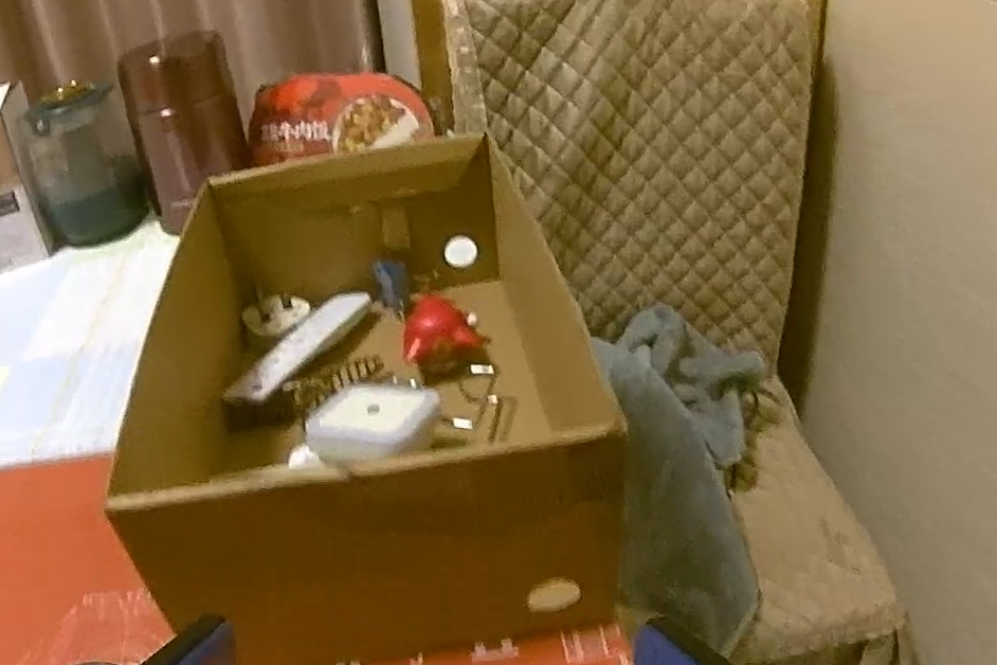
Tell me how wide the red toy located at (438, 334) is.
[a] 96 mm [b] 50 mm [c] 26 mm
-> [b] 50 mm
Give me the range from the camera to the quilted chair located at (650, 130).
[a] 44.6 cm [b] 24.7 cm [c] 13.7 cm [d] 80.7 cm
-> [d] 80.7 cm
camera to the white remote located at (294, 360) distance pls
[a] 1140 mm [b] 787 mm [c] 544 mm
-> [c] 544 mm
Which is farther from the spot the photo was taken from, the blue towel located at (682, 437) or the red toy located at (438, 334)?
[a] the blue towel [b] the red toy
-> [a] the blue towel
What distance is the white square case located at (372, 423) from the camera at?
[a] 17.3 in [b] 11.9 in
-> [a] 17.3 in
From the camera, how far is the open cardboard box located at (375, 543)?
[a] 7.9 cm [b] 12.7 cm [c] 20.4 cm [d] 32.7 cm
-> [d] 32.7 cm
